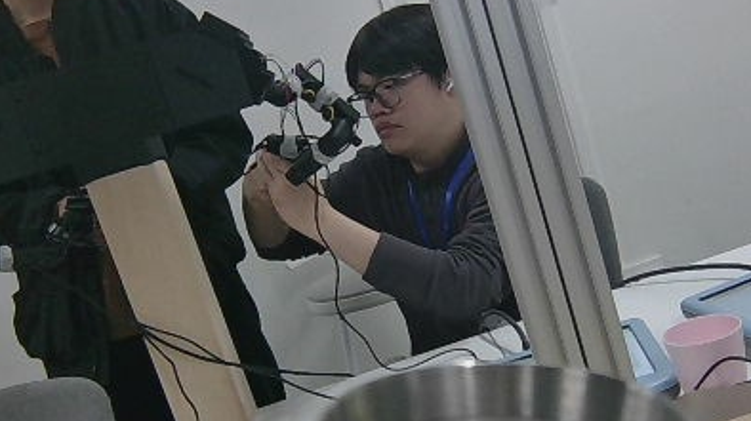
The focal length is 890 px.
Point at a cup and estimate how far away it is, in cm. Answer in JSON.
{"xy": [700, 340], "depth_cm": 85.6}
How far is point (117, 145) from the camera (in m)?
1.158
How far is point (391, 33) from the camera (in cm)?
137.8
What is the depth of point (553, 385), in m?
0.269
